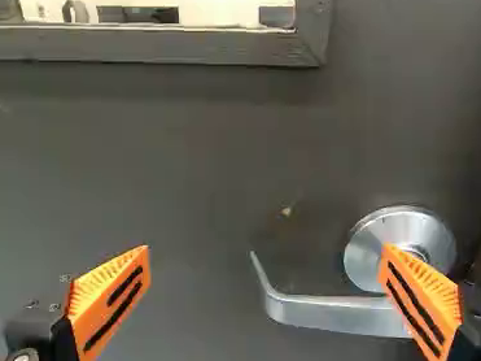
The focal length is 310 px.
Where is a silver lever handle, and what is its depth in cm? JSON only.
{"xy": [291, 256], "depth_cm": 27.3}
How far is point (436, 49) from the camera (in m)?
0.19
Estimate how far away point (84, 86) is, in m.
0.23
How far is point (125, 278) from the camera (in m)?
0.16
